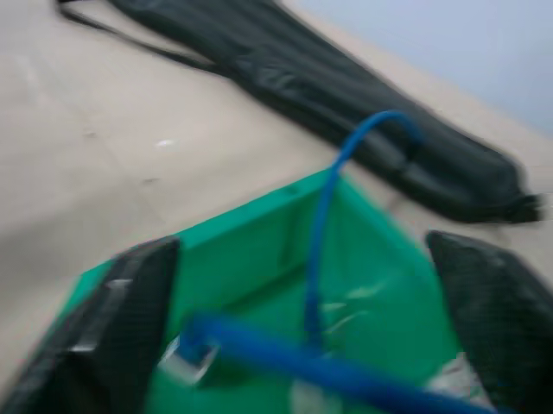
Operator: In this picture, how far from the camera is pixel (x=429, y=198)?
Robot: 0.301 m
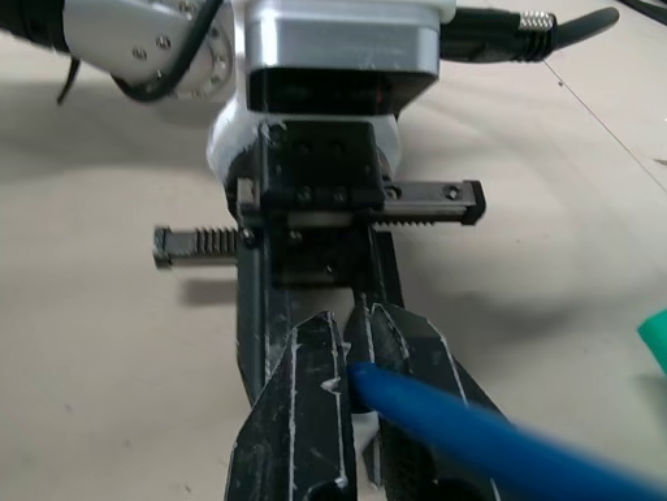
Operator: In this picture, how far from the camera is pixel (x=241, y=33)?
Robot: 0.101 m
